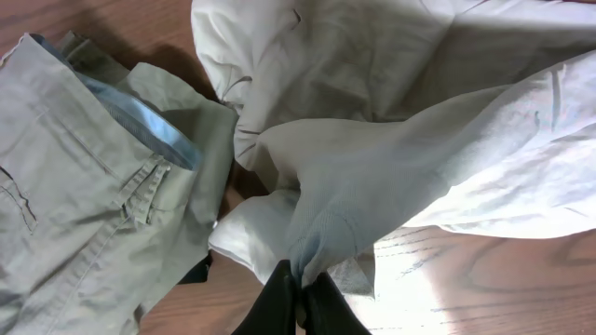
Input: How far away from the viewer does the spot at pixel 230,38 sit?
Output: Around 31.4 centimeters.
Input: What's the camera's distance to the khaki garment at 74,186?
Output: The khaki garment at 74,186 sits about 24.8 centimeters away.
Input: Checking: how far is the spot at pixel 296,99 from my camera right now?
Output: Roughly 30.2 centimeters from the viewpoint.
Input: What's the distance from my viewpoint to the spot at pixel 535,33?
Output: 28.2 centimeters, roughly.
Input: Estimate the distance from the camera to the spot at pixel 489,30.
Output: The camera is 28.7 centimeters from the spot at pixel 489,30.
Input: What depth would a depth sensor at the camera report for the spot at pixel 398,295?
Output: The depth is 34.0 centimeters.
Input: How far apart are the khaki garment at 74,186 and the spot at pixel 296,99 in real space, point to point?
Output: About 20.8 centimeters, straight-line.
Input: What's the distance to the spot at pixel 181,149 from the camera position?
Output: The spot at pixel 181,149 sits about 26.5 centimeters away.
